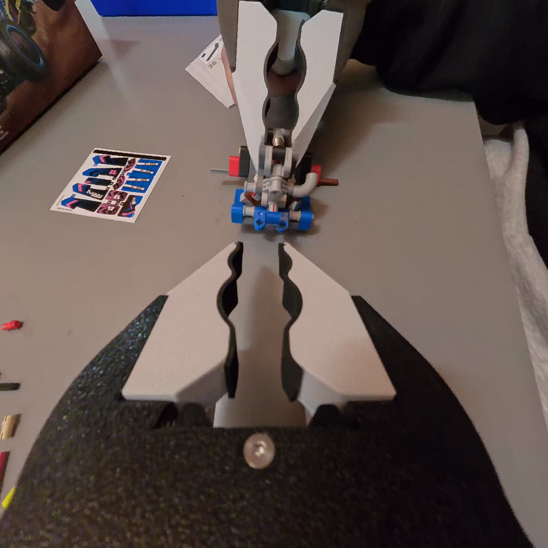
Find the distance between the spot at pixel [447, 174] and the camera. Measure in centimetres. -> 21.3 centimetres
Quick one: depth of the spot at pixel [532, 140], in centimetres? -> 26.9 centimetres
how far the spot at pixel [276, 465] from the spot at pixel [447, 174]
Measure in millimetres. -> 243 millimetres
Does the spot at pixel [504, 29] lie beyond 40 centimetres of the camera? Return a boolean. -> false
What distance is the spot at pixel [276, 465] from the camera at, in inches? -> 1.9 inches
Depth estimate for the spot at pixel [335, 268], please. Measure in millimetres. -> 182 millimetres
